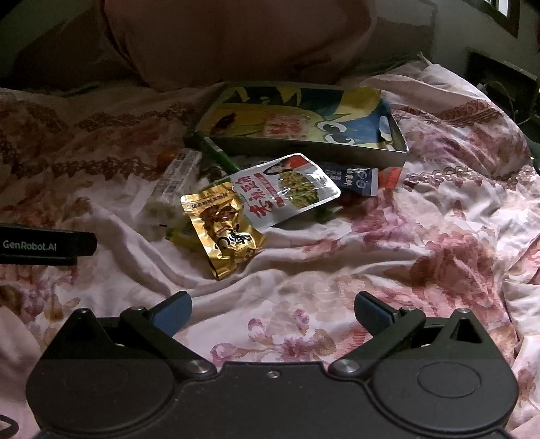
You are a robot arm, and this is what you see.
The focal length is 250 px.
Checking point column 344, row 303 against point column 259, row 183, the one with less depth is point column 344, row 303.
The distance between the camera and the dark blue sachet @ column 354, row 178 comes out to 29.9 centimetres.
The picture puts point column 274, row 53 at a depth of 63.0 centimetres.
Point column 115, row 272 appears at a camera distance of 22.5 centimetres.
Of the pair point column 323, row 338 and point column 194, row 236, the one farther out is point column 194, row 236.
